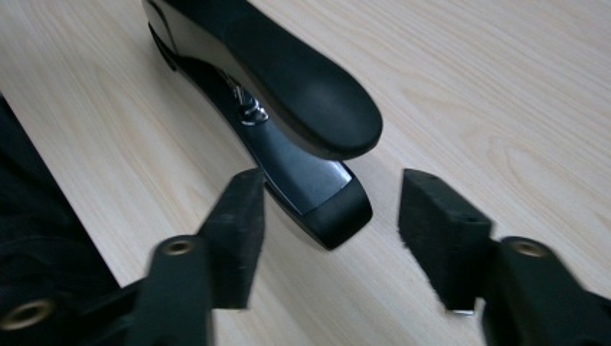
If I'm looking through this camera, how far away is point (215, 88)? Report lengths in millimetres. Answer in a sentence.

Measured from the camera, point (215, 88) is 233 millimetres away.

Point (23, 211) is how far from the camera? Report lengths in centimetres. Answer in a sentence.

Seen from the camera, point (23, 211) lies at a depth of 22 centimetres.

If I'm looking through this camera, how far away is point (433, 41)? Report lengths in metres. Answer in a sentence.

The z-distance from the camera to point (433, 41) is 0.28 metres.

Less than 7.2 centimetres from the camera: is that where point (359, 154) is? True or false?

False.

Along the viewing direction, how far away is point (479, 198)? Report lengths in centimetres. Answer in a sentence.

Point (479, 198) sits 21 centimetres from the camera.

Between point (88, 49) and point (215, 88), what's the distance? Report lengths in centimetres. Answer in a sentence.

The estimated distance from point (215, 88) to point (88, 49) is 14 centimetres.

